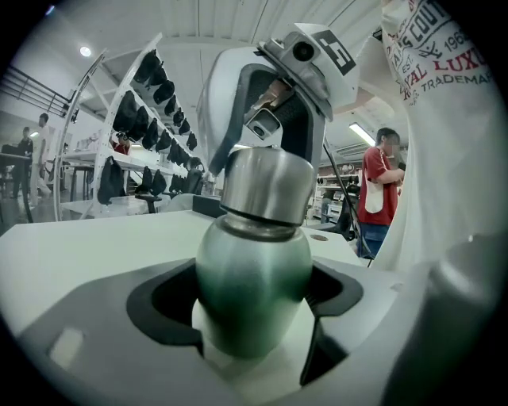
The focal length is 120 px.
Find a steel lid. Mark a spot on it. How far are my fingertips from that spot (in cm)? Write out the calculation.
Where the fingertips would meet: at (259, 254), depth ≈ 11.0 cm
Steel lid: at (265, 182), depth ≈ 6.0 cm
Forward = object depth − fingertip depth = 6.0 − 11.0 = -5.0 cm
Right of the fingertips ≈ -0.1 cm
Down from the fingertips ≈ -6.2 cm
Straight-line distance = √(forward² + right² + down²) = √((-5.0)² + (-0.1)² + (-6.2)²) = 8.0 cm
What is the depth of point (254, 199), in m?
0.062
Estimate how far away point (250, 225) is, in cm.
6.4
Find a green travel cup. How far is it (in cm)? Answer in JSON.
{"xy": [250, 277], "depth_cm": 5.7}
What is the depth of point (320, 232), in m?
0.402
